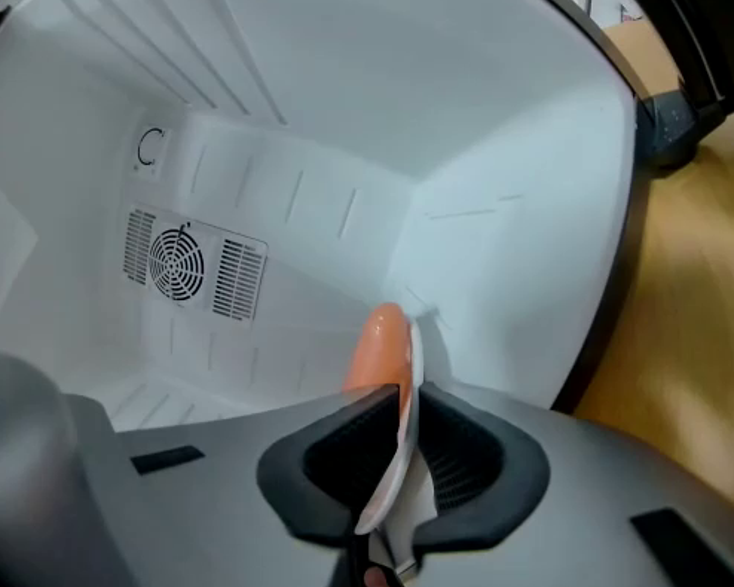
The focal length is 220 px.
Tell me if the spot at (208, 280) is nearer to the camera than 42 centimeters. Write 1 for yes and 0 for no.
1
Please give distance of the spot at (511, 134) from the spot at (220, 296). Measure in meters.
~0.311 meters
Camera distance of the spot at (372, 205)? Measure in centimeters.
~24.0 centimeters
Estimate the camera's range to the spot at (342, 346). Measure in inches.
~11.0 inches
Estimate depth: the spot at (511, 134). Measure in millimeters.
~86 millimeters
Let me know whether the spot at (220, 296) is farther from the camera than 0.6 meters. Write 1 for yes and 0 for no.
0
